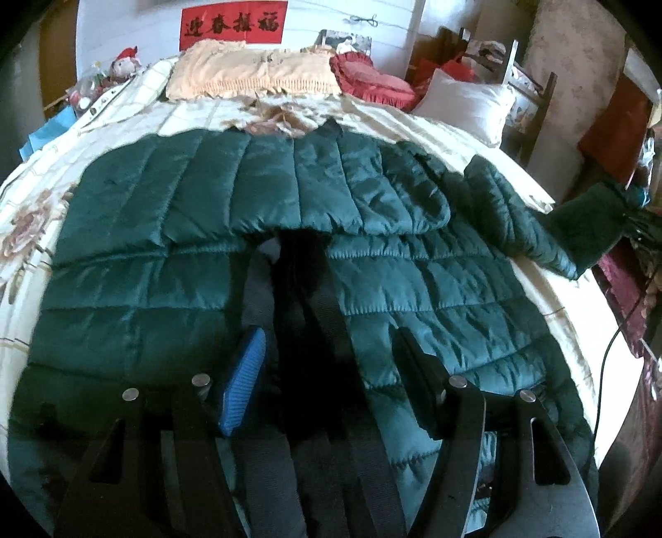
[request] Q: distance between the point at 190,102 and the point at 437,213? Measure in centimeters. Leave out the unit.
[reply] 65.9
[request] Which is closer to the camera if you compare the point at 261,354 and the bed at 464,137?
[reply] point at 261,354
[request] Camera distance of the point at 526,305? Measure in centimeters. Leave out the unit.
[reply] 18.0
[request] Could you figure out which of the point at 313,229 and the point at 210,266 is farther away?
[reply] point at 313,229
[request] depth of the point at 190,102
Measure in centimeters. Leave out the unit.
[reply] 48.8
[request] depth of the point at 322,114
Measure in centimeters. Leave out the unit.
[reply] 47.5
